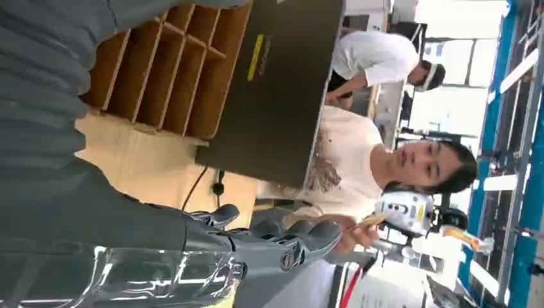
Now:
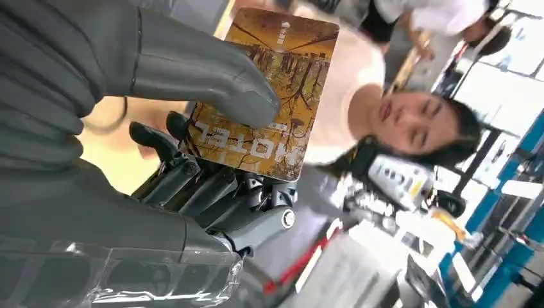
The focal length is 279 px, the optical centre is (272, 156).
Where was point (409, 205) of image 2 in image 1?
[420, 230]
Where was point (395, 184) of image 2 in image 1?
[401, 215]
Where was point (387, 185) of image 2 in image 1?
[395, 218]
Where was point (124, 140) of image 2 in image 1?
hidden
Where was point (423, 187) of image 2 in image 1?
[426, 210]
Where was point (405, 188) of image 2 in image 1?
[411, 216]
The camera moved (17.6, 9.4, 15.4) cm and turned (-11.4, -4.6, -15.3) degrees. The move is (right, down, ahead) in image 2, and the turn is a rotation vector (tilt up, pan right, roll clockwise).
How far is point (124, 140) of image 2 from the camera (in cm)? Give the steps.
Match in image 1: hidden, so can't triangulate
Depth ≈ 51.2 cm
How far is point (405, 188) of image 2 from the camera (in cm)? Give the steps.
Match in image 1: (411, 216)
Lens distortion: small
Corrected for the turn = (411, 216) rotated by (11.4, 4.6, 15.3) degrees = (420, 199)
Disparity in x = 420 - 405 = 15 px
Pixels from centre = 420 - 272 = 148 px
Depth = (focal length · move right - pixels from centre · move ahead) / disparity = (279 · 17.6 - 148 · 15.4) / 15 = (4910.4 - 2279.2) / 15 = 2631.2 / 15 = 175.4 cm
